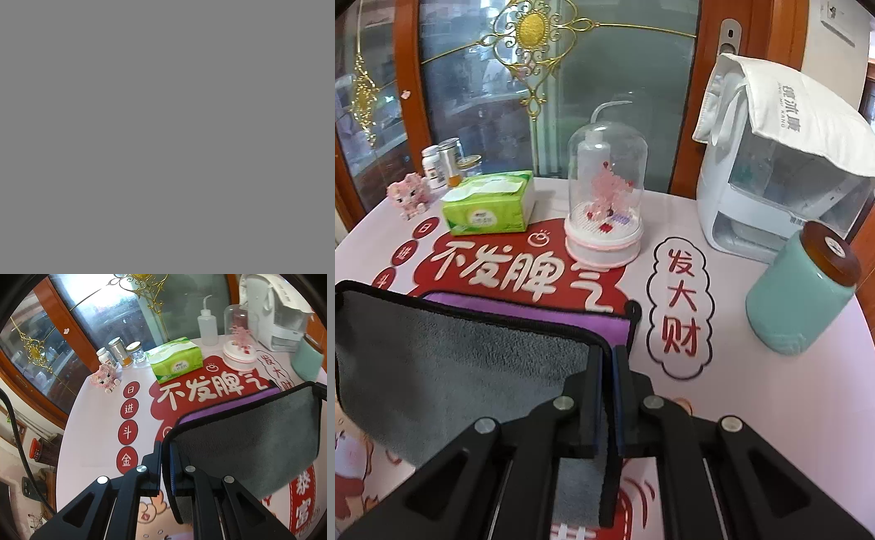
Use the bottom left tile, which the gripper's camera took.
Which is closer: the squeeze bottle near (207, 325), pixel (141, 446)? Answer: pixel (141, 446)
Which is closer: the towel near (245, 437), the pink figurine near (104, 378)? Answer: the towel
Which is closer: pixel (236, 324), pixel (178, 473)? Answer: pixel (178, 473)
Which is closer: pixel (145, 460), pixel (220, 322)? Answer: pixel (145, 460)
